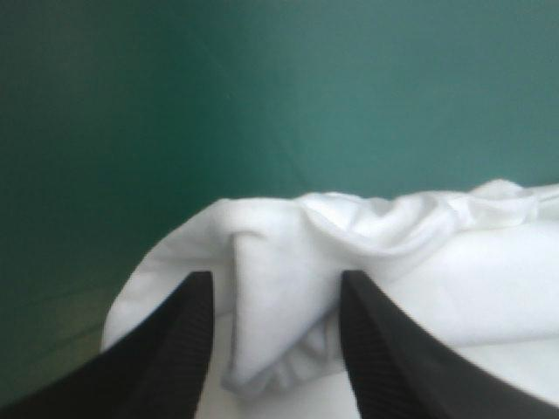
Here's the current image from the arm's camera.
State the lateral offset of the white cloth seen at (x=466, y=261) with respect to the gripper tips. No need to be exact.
I'd say 6 cm right.
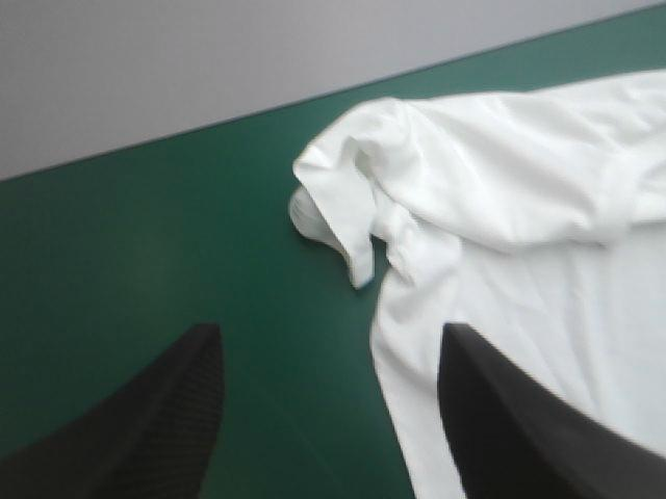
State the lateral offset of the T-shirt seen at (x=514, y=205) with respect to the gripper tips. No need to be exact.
I'd say 13 cm right.
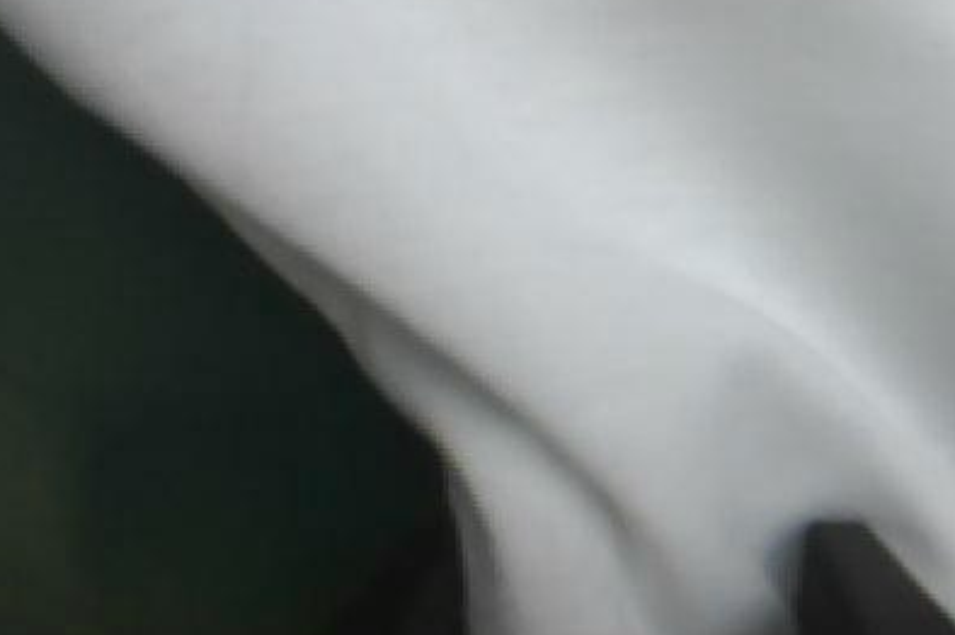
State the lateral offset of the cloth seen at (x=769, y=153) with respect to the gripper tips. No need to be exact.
I'd say 1 cm right.
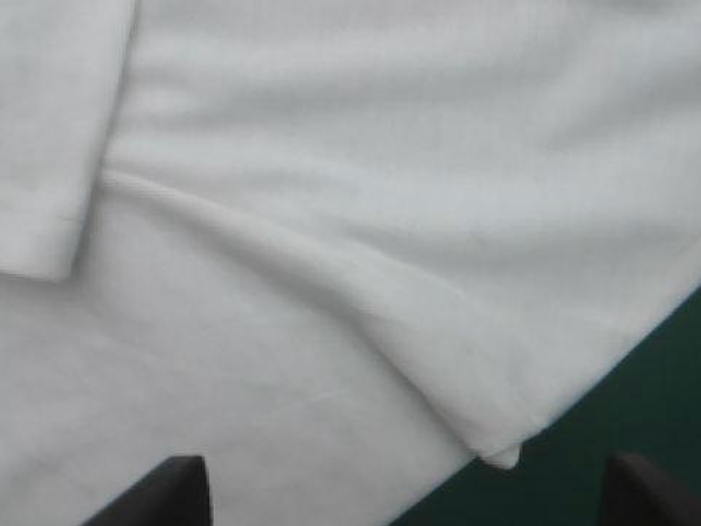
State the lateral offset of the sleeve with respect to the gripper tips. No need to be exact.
I'd say 9 cm left.
